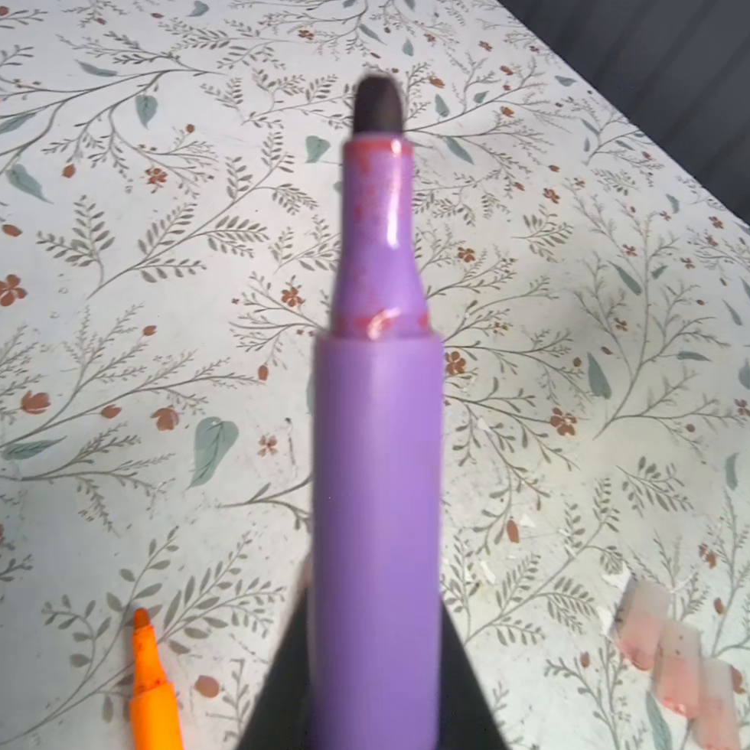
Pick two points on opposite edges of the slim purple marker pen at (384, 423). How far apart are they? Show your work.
Actual span ≈ 1.4 cm
Edge pixels: (314, 422), (442, 424)
Apparent span = √((442 - 314)² + (424 - 422)²) = 128 px
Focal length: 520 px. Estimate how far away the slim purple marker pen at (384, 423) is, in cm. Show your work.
Depth = focal length × actual span / apparent span = 520 × 1.4 / 128 = 5.7 cm
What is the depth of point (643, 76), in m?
0.609
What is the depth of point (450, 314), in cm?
33.8
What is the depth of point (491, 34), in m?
0.584
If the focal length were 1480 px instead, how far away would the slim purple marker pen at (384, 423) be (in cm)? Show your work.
Depth = focal length × actual span / apparent span = 1480 × 1.4 / 128 = 16.2 cm
